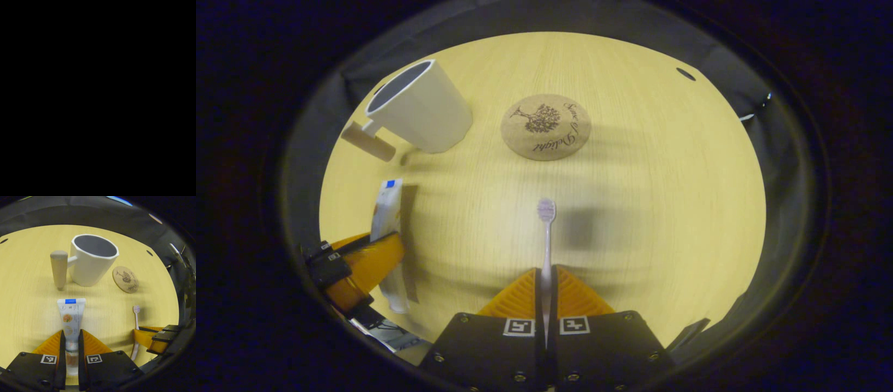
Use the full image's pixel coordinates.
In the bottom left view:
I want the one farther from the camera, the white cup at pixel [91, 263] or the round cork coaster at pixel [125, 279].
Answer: Looks like the round cork coaster.
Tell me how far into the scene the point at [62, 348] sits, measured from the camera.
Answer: That's 8.0 cm.
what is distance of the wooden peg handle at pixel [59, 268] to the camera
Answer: Approximately 10.2 cm.
